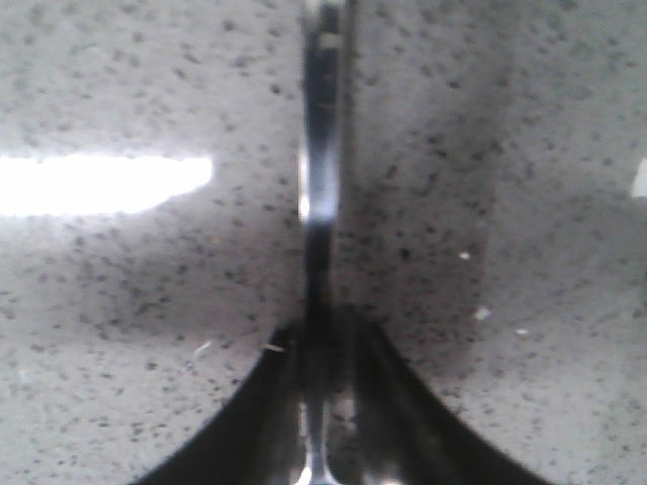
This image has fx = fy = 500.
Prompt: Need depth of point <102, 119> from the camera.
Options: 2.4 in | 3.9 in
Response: 3.9 in

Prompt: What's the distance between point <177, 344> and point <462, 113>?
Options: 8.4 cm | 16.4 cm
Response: 8.4 cm

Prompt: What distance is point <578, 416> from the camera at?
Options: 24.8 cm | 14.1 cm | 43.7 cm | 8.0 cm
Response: 14.1 cm

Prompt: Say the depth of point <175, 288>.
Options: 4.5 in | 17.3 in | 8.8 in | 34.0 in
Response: 4.5 in

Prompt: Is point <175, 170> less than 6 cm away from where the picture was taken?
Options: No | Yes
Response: No

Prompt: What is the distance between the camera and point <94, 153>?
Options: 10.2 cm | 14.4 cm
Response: 10.2 cm

